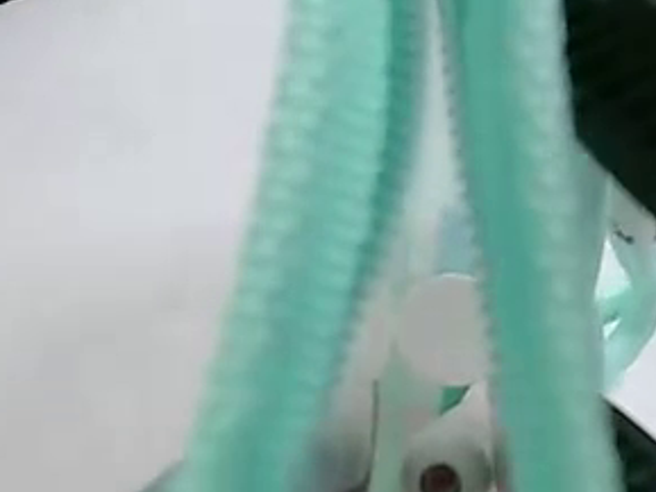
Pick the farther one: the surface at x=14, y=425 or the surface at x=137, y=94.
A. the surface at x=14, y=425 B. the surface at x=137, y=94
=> B
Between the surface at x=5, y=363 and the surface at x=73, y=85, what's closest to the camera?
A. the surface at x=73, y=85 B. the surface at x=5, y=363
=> B
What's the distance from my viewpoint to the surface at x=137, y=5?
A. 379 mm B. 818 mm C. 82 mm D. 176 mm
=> A
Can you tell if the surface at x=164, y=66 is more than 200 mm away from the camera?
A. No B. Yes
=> B
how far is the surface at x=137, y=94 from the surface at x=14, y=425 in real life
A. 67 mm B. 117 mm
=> B
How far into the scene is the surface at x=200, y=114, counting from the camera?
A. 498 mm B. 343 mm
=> B
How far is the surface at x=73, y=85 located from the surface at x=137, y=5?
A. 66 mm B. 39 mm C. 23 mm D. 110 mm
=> B
